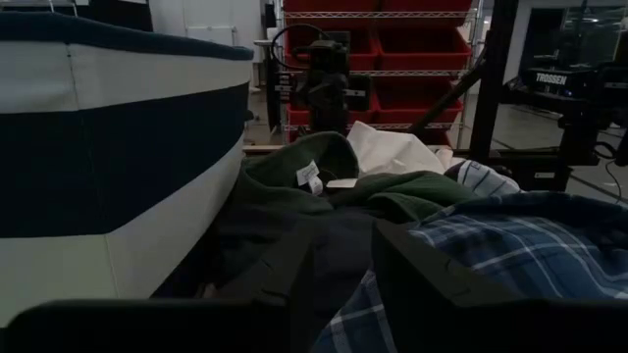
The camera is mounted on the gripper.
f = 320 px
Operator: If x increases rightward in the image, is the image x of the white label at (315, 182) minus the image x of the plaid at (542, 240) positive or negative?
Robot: negative
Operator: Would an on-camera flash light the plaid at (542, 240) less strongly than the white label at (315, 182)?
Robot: no
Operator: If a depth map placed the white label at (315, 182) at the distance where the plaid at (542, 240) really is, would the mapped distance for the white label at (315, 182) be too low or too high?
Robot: too low
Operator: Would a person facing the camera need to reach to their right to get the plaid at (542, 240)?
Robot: no
